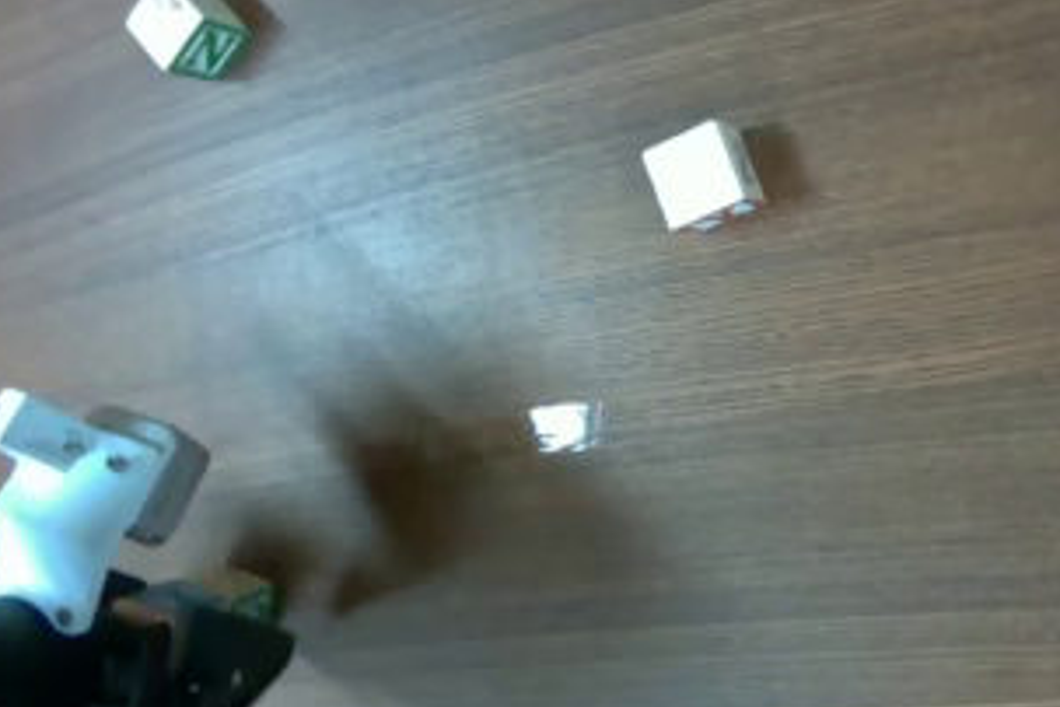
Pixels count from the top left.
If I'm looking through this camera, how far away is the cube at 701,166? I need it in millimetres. 403mm.
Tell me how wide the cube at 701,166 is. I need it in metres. 0.035m.
